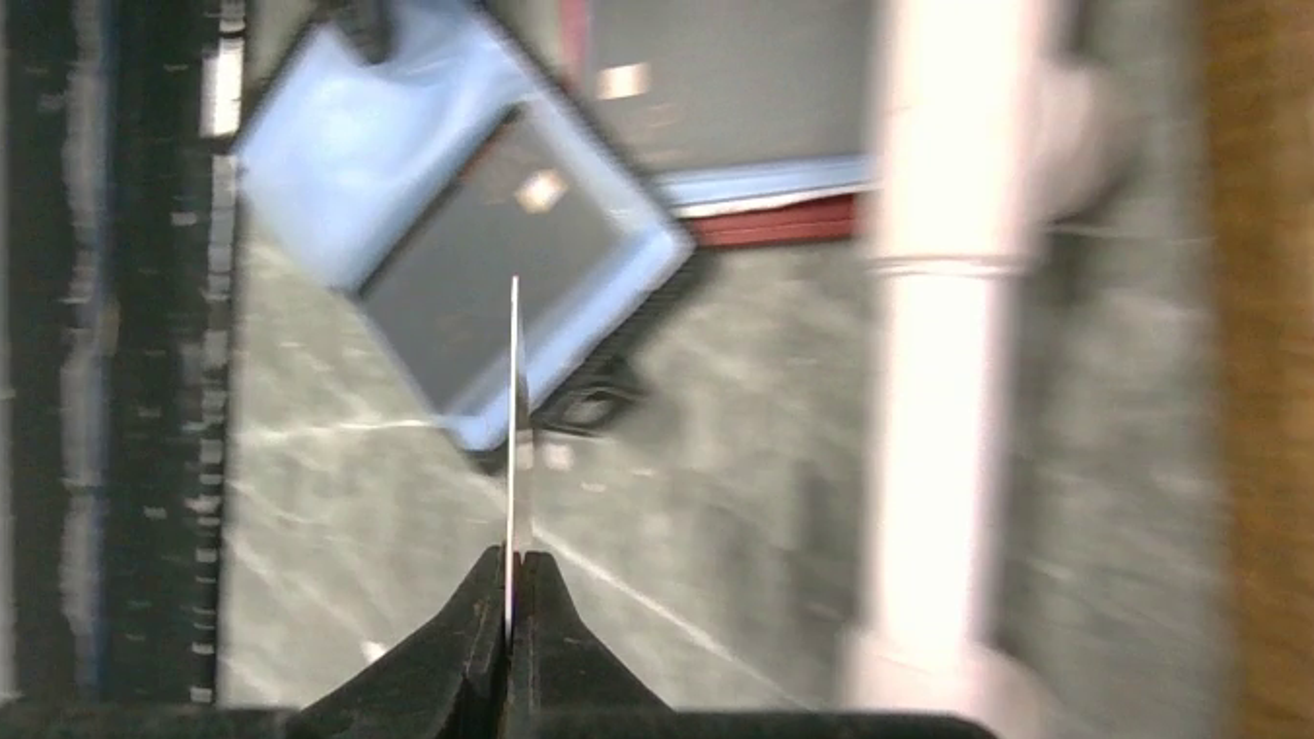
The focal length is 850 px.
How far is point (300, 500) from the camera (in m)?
0.319
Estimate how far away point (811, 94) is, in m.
0.224
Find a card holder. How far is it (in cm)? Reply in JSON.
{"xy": [352, 156], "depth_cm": 27.9}
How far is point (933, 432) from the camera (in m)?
0.184
